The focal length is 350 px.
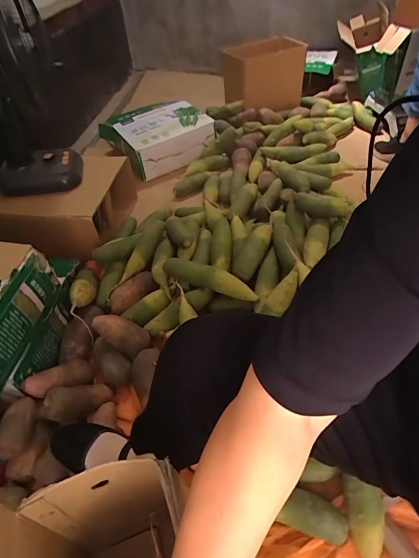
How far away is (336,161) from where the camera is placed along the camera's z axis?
1.398 meters

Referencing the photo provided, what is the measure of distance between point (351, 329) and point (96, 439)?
1.809 ft

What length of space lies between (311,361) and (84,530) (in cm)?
39.6

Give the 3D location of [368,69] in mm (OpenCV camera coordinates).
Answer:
(793, -1045, 1738)

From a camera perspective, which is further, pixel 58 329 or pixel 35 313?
pixel 58 329

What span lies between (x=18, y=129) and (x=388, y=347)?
4.248 ft

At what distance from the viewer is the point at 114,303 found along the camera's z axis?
920 mm

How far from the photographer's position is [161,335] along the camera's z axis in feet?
2.808

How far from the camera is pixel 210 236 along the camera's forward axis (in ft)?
3.412

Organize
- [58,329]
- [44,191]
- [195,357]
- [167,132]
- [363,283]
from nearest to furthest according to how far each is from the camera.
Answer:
[363,283] → [195,357] → [58,329] → [44,191] → [167,132]

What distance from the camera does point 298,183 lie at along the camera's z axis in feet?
3.650

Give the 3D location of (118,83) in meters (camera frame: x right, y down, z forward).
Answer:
(-0.552, -1.189, 2.126)

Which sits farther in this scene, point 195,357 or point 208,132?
point 208,132

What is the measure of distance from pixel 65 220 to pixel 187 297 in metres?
0.467

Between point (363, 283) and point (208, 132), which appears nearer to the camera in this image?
point (363, 283)

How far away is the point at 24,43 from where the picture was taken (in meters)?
0.855

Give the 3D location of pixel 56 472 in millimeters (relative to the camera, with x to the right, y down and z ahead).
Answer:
(-282, 357, 642)

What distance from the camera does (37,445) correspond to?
69.3cm

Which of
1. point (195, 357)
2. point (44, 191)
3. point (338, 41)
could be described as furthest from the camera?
point (338, 41)

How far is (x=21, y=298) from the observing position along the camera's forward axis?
696mm

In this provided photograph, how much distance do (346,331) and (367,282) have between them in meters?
0.033

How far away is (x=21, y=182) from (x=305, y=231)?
0.858 metres

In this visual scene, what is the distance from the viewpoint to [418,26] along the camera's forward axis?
52.84 inches
